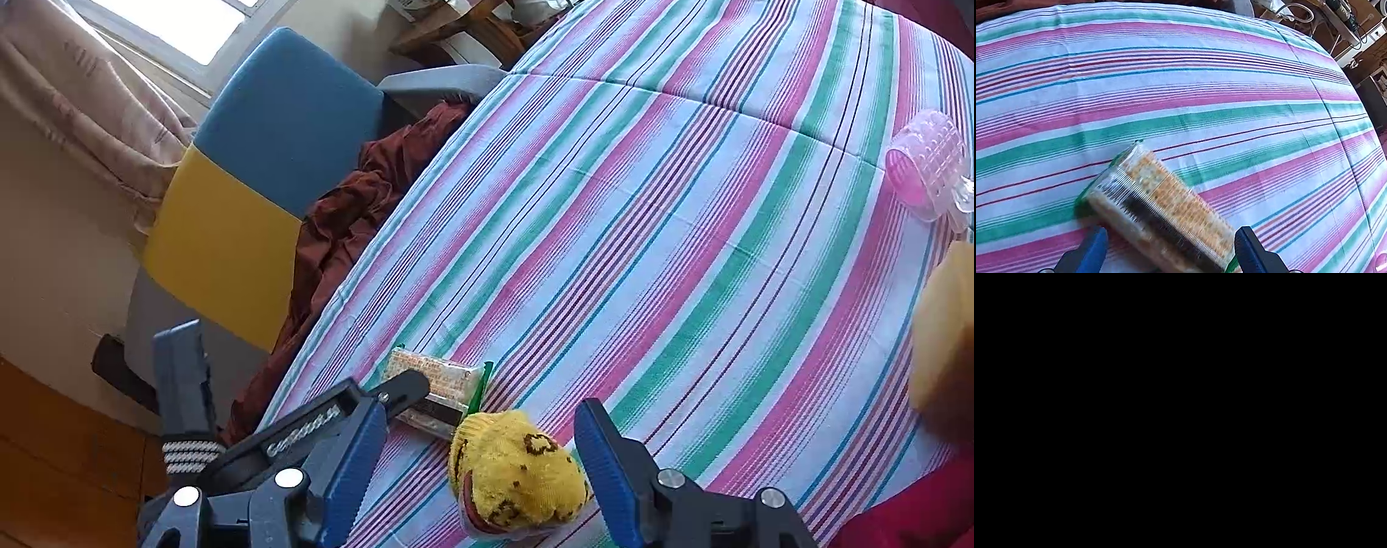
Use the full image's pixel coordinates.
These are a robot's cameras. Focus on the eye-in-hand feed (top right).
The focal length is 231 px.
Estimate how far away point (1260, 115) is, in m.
0.215
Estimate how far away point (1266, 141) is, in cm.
20.5
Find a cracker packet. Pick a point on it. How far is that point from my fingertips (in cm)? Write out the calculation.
Where the fingertips would meet: pixel (1169, 227), depth ≈ 13.1 cm
Cracker packet: pixel (1160, 224), depth ≈ 12.9 cm
Ahead = object depth - fingertip depth = 12.9 - 13.1 = -0.2 cm
Right of the fingertips ≈ -0.5 cm
Down from the fingertips ≈ -0.2 cm
Straight-line distance = sqrt(ahead^2 + right^2 + down^2) = sqrt((-0.2)^2 + (-0.5)^2 + (-0.2)^2) = 0.6 cm
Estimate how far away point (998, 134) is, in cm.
12.8
